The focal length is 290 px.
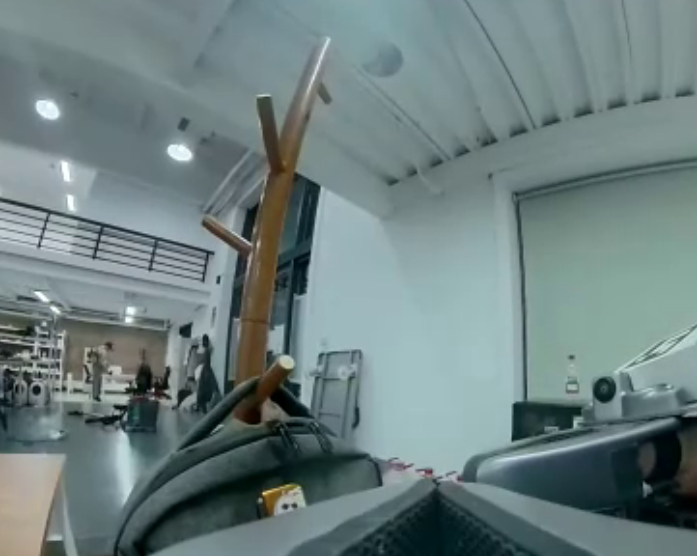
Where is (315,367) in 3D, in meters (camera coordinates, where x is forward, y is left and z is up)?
(3.096, 0.378, -0.947)

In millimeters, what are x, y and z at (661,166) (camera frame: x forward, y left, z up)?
(1312, -2084, 960)

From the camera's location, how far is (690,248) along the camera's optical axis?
1.068m

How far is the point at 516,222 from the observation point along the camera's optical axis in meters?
2.036

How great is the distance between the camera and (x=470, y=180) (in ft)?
7.452

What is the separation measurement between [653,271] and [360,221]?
2723 millimetres

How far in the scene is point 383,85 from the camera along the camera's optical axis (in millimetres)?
1886

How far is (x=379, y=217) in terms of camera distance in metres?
2.973

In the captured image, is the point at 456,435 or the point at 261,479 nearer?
the point at 261,479

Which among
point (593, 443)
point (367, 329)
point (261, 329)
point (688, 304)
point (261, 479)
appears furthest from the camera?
point (367, 329)

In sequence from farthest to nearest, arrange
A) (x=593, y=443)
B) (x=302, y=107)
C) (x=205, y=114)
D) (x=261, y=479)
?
(x=205, y=114) → (x=302, y=107) → (x=261, y=479) → (x=593, y=443)

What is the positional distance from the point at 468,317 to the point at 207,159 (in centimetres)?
537.3

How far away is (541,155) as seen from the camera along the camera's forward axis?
70.95 inches

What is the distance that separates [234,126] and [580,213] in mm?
2560

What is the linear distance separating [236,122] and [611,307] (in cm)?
283.4

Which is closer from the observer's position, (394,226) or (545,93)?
(545,93)

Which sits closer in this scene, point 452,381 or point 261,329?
point 261,329

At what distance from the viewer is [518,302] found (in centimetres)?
179.5

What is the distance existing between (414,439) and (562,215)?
2091 mm

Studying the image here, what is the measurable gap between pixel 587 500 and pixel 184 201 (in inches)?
272.86

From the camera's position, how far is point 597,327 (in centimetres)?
140.8

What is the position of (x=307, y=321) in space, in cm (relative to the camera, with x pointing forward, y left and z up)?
(348.5, 48.4, -49.9)

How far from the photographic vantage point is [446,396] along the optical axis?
1.876m
